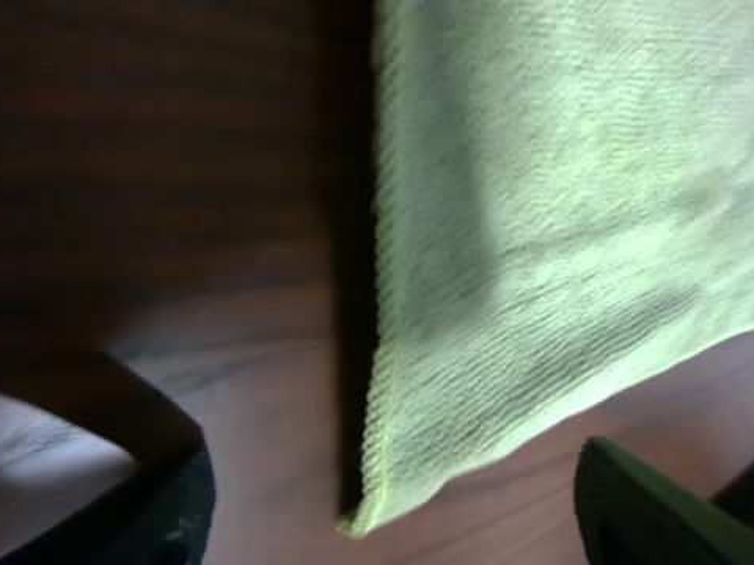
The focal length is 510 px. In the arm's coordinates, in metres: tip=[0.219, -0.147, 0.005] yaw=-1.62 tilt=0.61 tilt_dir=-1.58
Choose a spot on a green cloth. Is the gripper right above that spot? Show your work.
Green cloth: at (629, 143)
Spot straight below the gripper: (328, 409)
Gap right in the image: about 0.089 m
Gap up in the image: about 0.049 m
Image right, in the arm's axes = (cos(yaw), sin(yaw)) = (cos(-1.62), sin(-1.62)) = (-0.049, -0.999)
Image up, in the arm's axes = (-sin(yaw), cos(yaw)) = (0.999, -0.049)
Move = gap right * image right + gap up * image up = 0.089 * (-0.049, -0.999) + 0.049 * (0.999, -0.049) = (0.045, -0.091) m
New position = tip + move = (0.219, -0.147) + (0.045, -0.091) = (0.264, -0.238) m
Distance to move = sqrt(0.045^2 + (-0.091)^2) = 0.102 m
Lined up (within 0.02 m)? 0.102 >= 0.02, so no
